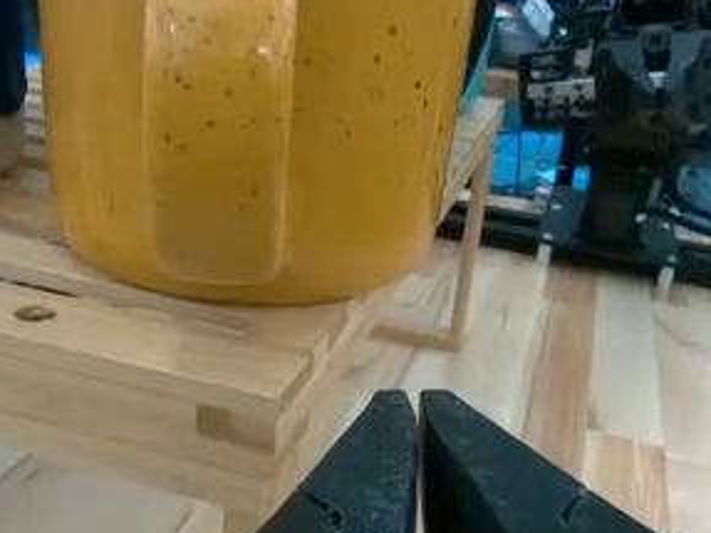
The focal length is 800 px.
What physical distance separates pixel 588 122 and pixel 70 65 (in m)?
0.516

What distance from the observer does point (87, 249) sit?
0.602 feet

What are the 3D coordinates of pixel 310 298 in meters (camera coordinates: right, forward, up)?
(-0.010, 0.180, -0.007)

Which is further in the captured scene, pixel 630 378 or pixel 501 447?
pixel 630 378

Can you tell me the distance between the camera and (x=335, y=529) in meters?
0.066

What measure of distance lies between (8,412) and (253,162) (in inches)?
3.07

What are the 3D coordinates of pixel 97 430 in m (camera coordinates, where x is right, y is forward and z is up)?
(-0.050, 0.154, -0.032)

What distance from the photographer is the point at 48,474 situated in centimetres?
38.7

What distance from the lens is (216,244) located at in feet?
0.444

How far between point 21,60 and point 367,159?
124 millimetres

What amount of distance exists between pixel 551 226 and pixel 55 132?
65.4 centimetres

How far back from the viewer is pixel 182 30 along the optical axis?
0.121m

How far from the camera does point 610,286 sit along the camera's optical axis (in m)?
0.742

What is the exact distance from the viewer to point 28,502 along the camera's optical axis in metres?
0.365

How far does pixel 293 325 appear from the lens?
6.75 inches

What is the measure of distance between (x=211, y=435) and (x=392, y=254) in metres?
0.065

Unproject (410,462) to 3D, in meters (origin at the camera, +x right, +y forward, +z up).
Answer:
(0.005, 0.081, -0.020)

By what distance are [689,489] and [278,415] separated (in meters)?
0.361

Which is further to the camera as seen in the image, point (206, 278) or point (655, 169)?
point (655, 169)

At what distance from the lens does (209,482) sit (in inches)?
5.93

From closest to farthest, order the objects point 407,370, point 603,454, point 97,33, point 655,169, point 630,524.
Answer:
1. point 630,524
2. point 97,33
3. point 603,454
4. point 407,370
5. point 655,169

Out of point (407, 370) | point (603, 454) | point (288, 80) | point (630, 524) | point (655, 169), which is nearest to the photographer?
point (630, 524)

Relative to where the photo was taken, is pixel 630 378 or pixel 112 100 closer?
pixel 112 100
